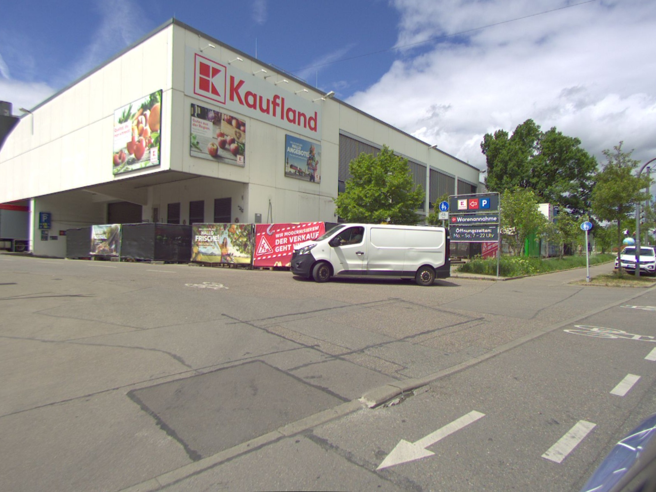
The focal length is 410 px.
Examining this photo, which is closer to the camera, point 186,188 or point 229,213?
point 229,213

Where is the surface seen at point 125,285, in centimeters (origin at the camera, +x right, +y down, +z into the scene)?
(-501, 95, 977)

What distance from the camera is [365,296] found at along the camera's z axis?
10.4 m

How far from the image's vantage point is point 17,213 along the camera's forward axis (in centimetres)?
3393

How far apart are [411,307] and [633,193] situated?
47.5 feet

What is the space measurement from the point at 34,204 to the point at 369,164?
27.3 metres

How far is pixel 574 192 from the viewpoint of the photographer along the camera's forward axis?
49373mm

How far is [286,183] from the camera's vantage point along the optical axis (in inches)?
995

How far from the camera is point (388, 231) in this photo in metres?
13.3

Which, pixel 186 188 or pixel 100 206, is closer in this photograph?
pixel 186 188

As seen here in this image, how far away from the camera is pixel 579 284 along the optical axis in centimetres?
1547

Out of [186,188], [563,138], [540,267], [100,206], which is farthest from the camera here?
[563,138]

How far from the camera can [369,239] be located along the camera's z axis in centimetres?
1318

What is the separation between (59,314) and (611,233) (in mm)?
59572

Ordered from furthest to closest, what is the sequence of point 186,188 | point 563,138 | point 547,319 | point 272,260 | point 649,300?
point 563,138 > point 186,188 > point 272,260 > point 649,300 > point 547,319

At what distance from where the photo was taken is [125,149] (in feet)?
70.3

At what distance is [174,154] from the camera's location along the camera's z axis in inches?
749

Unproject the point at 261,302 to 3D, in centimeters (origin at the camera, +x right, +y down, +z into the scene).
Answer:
(-142, 116, 858)

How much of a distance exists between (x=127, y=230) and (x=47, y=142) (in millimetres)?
14529

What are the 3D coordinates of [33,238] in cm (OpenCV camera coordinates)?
(-2373, -57, 3148)

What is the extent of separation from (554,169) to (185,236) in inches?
2264

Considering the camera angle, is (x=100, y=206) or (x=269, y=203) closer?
(x=269, y=203)

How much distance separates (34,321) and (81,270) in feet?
25.1
